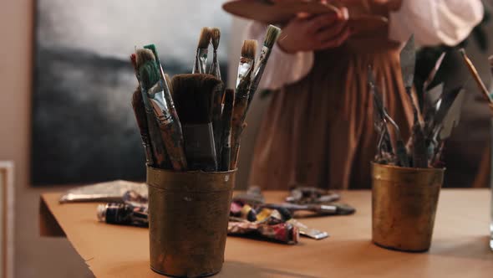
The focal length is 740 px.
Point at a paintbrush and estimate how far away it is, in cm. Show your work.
Pixel: (217, 91)
Opposite edges: (214, 28), (217, 157)
Size in the image = √((217 − 214)² + (157 − 28)²) = 129 px
Real size ≈ 14.6 cm
Distance from the camera = focal length × real size / size in the image = 740 × 14.6 / 129 = 83.8 cm
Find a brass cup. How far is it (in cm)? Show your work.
Pixel: (404, 206)
Opposite edges: (400, 250), (407, 167)
Size in the image = √((407 − 400)² + (250 − 167)²) = 83 px
Real size ≈ 10.5 cm
Distance from the camera = focal length × real size / size in the image = 740 × 10.5 / 83 = 93.6 cm
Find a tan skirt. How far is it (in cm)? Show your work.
Pixel: (328, 122)
Opposite edges: (261, 186), (397, 55)
Size in the image = √((397 − 261)² + (186 − 55)²) = 189 px
Real size ≈ 40.0 cm
Distance from the camera = focal length × real size / size in the image = 740 × 40.0 / 189 = 156.6 cm
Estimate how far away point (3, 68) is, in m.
1.905
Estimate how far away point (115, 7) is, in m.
2.066
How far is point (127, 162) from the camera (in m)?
2.139
